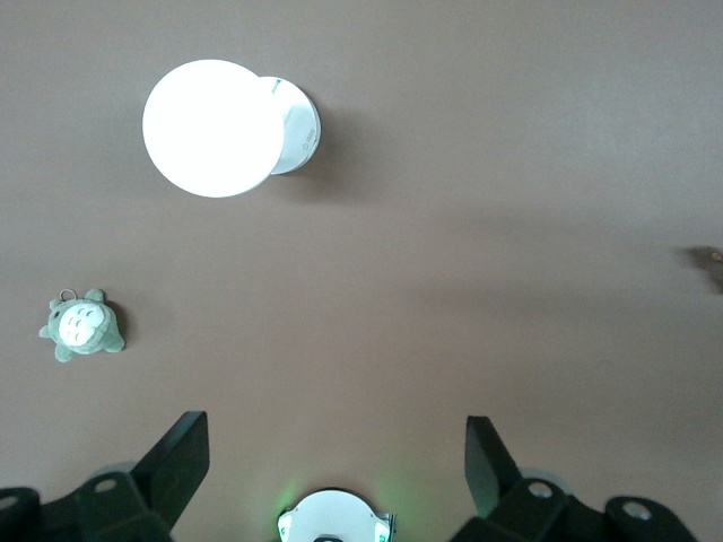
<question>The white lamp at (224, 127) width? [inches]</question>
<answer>4.4 in.</answer>
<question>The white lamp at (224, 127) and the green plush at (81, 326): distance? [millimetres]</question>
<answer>409 mm.</answer>
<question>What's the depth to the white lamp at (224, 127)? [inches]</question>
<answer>14.4 in.</answer>
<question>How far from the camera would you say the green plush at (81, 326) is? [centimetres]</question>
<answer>60.0 cm.</answer>
